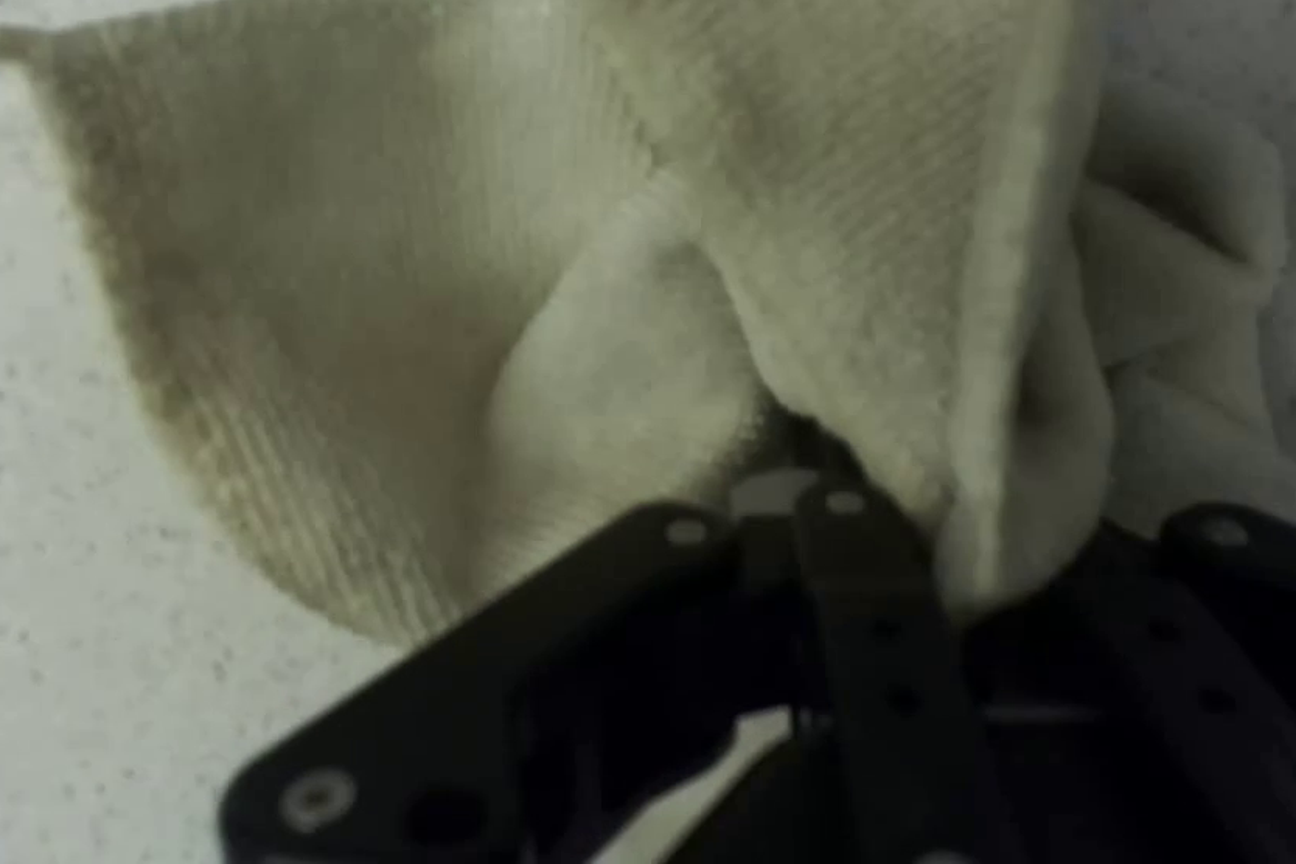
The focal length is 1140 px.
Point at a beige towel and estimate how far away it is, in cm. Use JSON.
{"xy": [530, 221], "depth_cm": 16.3}
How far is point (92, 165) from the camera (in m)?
0.152
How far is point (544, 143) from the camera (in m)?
0.159
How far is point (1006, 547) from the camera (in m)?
0.118
